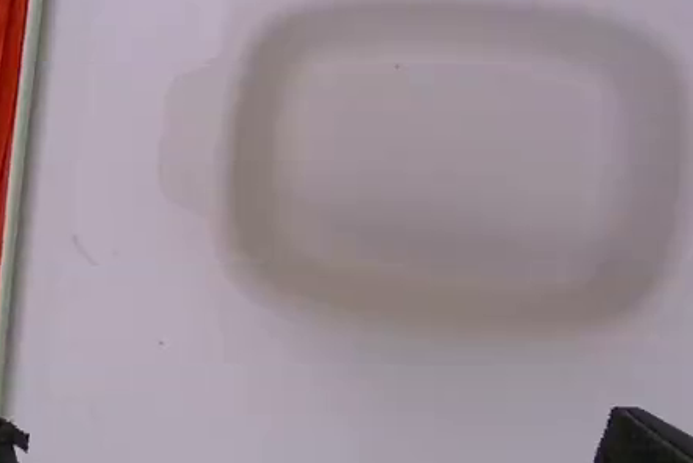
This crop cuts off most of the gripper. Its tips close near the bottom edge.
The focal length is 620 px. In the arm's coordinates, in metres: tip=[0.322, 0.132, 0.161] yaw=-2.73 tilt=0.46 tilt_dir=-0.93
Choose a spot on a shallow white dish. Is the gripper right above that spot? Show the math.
Shallow white dish: at (455, 153)
Spot straight below the gripper: (360, 295)
Error right in the picture ≈ 0.044 m
Error up in the picture ≈ 0.066 m
Picture right, in the arm's axes = (cos(yaw), sin(yaw)) = (cos(-2.73), sin(-2.73)) = (-0.916, -0.400)
Picture up, in the arm's axes = (-sin(yaw), cos(yaw)) = (0.400, -0.916)
Move = error right × picture right + error up × picture up = 0.044 × (-0.916, -0.400) + 0.066 × (0.400, -0.916) = (-0.014, -0.078) m
New position = tip + move = (0.322, 0.132) + (-0.014, -0.078) = (0.308, 0.054) m
Length of the move = √((-0.014)² + (-0.078)²) = 0.079 m
Lined up (within 0.02 m)? 0.079 ≥ 0.02, so no
